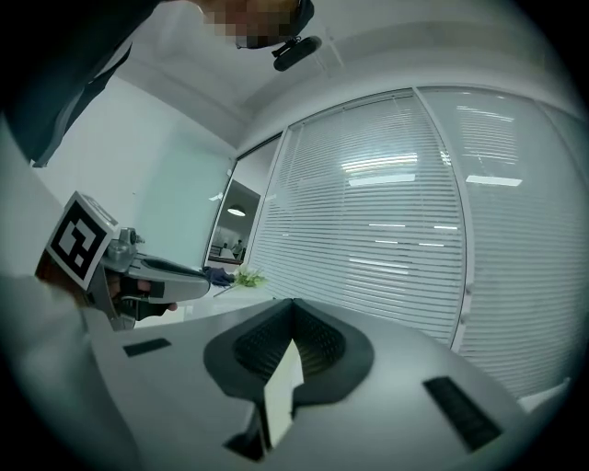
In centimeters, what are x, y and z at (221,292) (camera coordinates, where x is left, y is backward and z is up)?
(25.5, -43.1, -20.4)

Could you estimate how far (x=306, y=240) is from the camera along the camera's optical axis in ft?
2.324

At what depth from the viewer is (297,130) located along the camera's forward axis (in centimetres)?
106.4

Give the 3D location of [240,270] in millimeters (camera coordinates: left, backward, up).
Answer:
(256, -621, -177)

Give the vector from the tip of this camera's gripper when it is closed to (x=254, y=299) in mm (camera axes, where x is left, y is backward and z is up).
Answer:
(144, -375, -194)

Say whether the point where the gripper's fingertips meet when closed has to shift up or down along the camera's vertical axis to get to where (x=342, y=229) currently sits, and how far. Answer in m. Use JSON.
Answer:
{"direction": "up", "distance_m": 0.072}

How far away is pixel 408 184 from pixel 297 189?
59.5 centimetres

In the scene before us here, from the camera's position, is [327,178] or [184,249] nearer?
[327,178]

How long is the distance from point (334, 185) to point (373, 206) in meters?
0.240

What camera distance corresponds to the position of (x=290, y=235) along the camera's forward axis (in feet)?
2.550

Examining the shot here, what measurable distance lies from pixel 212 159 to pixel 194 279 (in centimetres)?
186.8

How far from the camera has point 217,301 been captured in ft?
1.285

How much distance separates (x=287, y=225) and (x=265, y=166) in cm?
179.4

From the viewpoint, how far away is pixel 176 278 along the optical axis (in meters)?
0.124

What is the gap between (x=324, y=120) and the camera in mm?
897

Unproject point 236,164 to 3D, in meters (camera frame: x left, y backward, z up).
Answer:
(0.793, -1.715, 0.955)

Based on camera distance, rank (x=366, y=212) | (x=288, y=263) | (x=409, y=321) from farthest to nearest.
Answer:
1. (x=288, y=263)
2. (x=366, y=212)
3. (x=409, y=321)

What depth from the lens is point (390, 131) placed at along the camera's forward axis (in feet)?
1.851

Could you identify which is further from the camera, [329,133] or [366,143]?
[329,133]

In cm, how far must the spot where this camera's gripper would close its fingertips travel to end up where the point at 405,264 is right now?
51.8

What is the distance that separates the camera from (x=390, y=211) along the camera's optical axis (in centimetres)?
50.0

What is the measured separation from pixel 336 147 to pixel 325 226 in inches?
20.36

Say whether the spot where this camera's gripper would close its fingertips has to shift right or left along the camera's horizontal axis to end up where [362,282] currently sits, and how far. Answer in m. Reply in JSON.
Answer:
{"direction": "right", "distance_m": 0.271}

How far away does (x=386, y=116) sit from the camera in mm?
597

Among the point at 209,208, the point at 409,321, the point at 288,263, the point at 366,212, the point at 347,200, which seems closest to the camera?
the point at 409,321

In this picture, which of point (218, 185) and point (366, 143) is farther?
point (218, 185)

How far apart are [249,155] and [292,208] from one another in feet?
4.093
